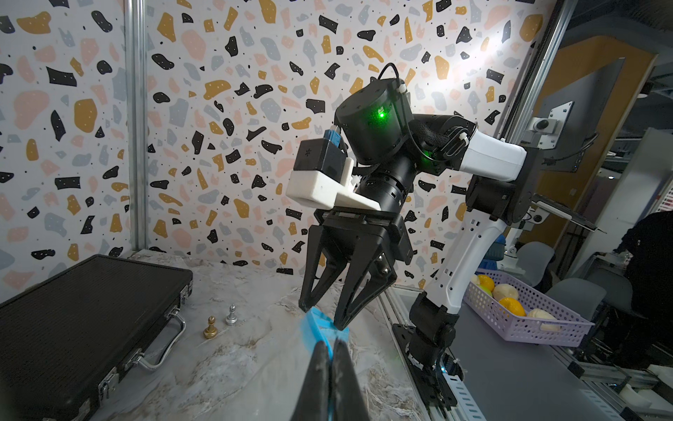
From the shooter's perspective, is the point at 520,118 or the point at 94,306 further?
the point at 520,118

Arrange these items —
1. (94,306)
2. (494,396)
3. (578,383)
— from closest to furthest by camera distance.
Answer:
(94,306) < (494,396) < (578,383)

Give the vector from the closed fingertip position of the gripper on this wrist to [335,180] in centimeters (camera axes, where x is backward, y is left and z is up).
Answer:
(-9.0, -0.2, 7.8)

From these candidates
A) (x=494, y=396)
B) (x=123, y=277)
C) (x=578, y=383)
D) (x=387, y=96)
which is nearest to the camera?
(x=387, y=96)

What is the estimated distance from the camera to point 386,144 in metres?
0.25

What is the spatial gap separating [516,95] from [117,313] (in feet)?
3.44

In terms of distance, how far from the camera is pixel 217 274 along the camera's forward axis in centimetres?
64.9

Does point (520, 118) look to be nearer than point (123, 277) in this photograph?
No

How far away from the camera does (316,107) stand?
2.203 ft

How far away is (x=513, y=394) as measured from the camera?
51.3 cm

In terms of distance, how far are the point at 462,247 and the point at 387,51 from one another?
524 millimetres

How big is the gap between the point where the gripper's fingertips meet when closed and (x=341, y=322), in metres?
0.12

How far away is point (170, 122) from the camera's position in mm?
640

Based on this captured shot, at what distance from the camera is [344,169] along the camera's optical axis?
191 mm

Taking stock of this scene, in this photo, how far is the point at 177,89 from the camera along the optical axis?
0.62 metres

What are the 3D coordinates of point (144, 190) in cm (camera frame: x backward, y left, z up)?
(-67.4, 53.6, 7.6)

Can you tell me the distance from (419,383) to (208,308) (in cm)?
46.9

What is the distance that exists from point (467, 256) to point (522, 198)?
0.442 ft

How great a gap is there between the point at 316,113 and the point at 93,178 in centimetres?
55.2

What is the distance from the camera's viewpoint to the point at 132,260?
20.22 inches

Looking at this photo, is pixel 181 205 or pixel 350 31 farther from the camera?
pixel 181 205

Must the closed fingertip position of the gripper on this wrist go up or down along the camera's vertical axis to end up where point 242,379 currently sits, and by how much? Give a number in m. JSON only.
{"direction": "down", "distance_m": 0.205}

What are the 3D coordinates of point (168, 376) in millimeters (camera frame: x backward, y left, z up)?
(-380, 264, -237)

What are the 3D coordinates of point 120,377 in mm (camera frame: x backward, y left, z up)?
(-341, 306, -214)

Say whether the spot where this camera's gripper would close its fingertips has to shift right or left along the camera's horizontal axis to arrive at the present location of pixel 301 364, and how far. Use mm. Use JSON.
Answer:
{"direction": "left", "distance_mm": 60}

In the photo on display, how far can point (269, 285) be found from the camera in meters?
0.66

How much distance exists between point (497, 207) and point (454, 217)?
1.189 ft
